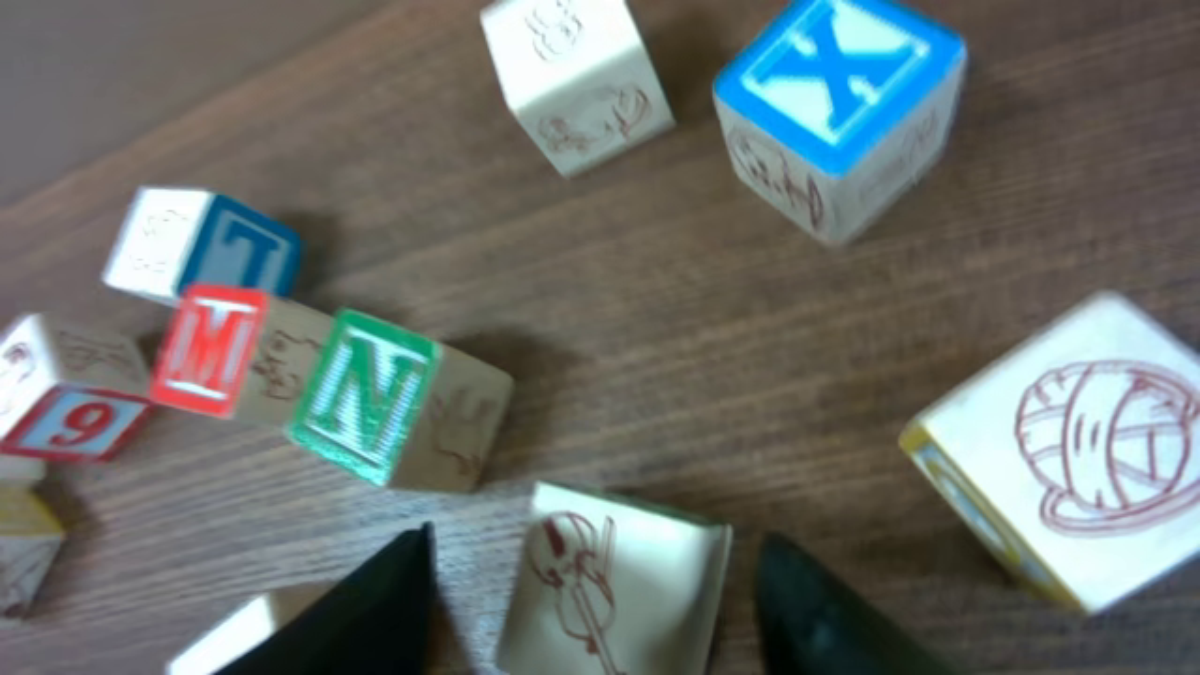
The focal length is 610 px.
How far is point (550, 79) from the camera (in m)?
0.13
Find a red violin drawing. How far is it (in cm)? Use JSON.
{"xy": [569, 550], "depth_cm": 9.9}
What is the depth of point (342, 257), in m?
0.18
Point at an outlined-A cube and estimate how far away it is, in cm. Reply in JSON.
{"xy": [194, 240], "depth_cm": 15.5}
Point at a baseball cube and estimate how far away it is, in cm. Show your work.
Location: (585, 100)
Endpoints: (507, 100), (642, 44)
Span in the image = sqrt((642 - 507)^2 + (100 - 44)^2) = 146 px
Real span ≈ 3.0 cm
Distance = focal length * real span / span in the image = 610 * 3.0 / 146 = 12.5 cm
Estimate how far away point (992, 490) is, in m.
0.08
